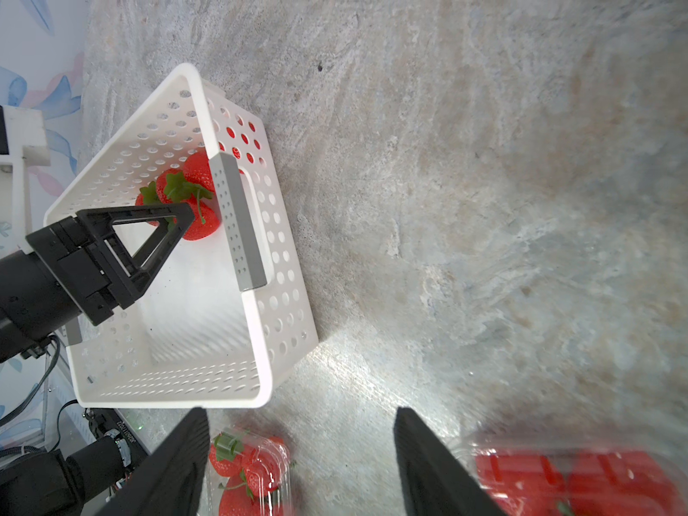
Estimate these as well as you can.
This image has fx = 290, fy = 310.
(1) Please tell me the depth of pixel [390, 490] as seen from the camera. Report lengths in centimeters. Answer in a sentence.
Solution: The z-distance from the camera to pixel [390, 490] is 22.9 centimeters.
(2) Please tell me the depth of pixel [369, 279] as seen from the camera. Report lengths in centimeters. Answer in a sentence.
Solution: The z-distance from the camera to pixel [369, 279] is 22.4 centimeters.
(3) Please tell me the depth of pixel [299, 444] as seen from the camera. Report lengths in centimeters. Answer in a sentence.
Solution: The z-distance from the camera to pixel [299, 444] is 26.1 centimeters.
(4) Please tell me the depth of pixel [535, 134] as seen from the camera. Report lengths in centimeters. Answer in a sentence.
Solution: The z-distance from the camera to pixel [535, 134] is 17.9 centimeters.
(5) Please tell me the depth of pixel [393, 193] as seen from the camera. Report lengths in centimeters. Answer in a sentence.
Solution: The z-distance from the camera to pixel [393, 193] is 21.2 centimeters.
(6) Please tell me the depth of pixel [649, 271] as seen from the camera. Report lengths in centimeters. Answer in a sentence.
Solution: The z-distance from the camera to pixel [649, 271] is 16.5 centimeters.
